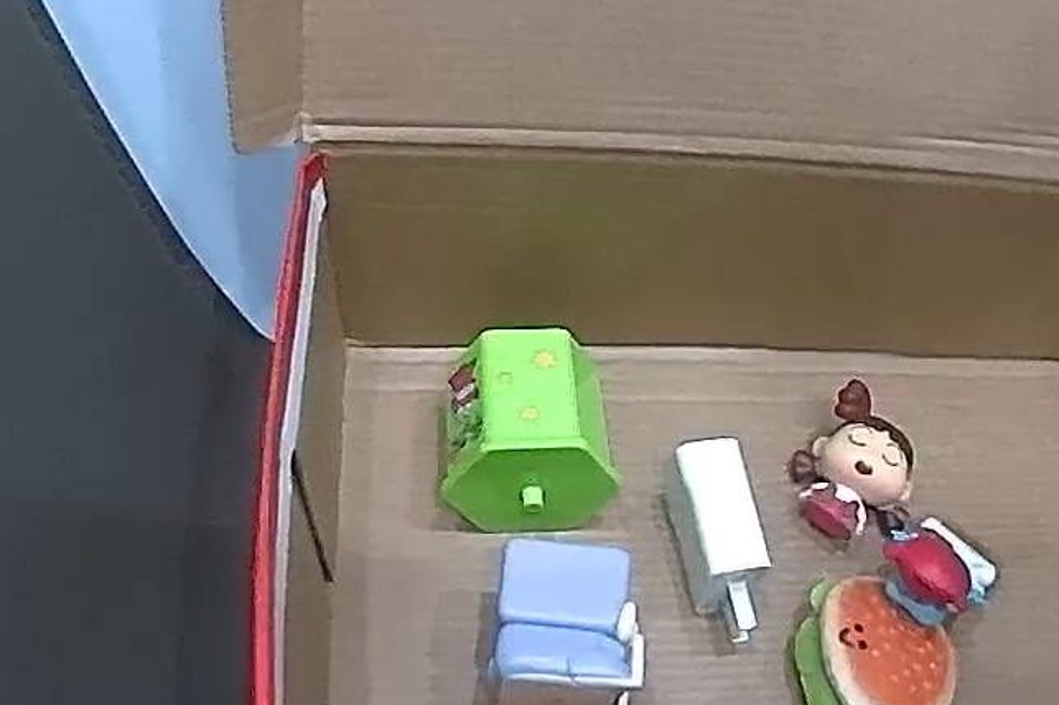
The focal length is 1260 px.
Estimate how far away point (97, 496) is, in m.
0.309
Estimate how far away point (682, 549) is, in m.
0.422
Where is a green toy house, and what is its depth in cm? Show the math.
Pixel: (531, 448)
Endpoints: (444, 433), (607, 427)
Size in pixels = √((607 - 444)² + (433 - 427)²) = 163 px
True size ≈ 5.3 cm
Distance from the camera = focal length · true size / size in pixels = 1260 · 5.3 / 163 = 41.0 cm
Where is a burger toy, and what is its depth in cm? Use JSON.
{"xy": [877, 671], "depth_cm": 38.8}
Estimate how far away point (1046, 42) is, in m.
0.364
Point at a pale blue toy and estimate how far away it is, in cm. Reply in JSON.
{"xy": [567, 633], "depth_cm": 36.3}
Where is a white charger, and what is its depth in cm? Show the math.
Pixel: (720, 531)
Endpoints: (691, 438), (749, 643)
Size in pixels = √((749 - 691)² + (643 - 438)²) = 213 px
True size ≈ 6.9 cm
Distance from the camera = focal length · true size / size in pixels = 1260 · 6.9 / 213 = 40.8 cm
